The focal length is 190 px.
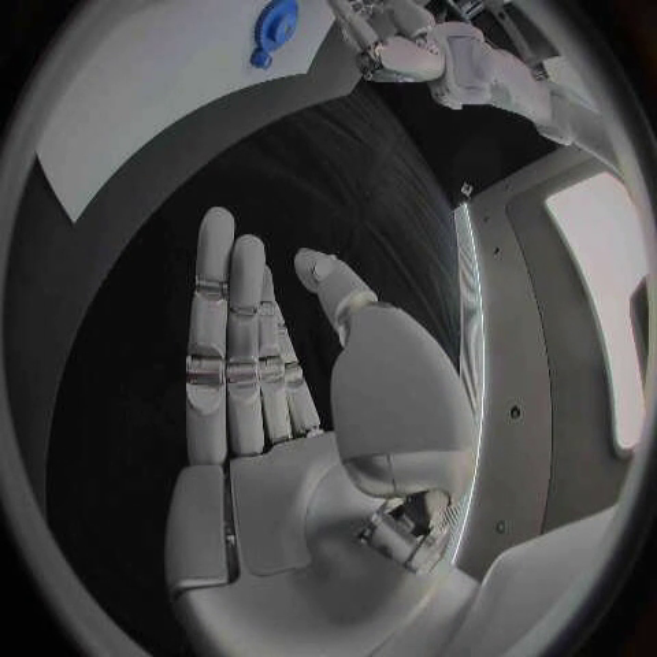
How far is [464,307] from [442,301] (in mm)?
596

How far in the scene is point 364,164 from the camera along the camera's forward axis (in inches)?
41.12

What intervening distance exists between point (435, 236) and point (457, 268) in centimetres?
61.6

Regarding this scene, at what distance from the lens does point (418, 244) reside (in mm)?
1281

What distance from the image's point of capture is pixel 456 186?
207.4 centimetres

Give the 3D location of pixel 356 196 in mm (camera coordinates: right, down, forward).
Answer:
(193, -600, 943)

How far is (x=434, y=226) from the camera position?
1.593 m

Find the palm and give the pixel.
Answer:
(273, 452)

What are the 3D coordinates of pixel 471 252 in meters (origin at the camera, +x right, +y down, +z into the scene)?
(1.903, -0.770, 1.833)

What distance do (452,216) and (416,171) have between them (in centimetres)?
107.0

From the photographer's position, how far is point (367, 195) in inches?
39.51

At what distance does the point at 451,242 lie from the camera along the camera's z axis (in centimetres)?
186.5

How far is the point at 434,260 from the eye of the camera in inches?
56.31

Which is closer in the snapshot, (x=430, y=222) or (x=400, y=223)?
(x=400, y=223)

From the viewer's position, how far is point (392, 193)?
118.2 centimetres

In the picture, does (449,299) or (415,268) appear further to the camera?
(449,299)

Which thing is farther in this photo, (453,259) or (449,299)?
(453,259)

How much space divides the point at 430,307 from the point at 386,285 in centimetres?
52.8
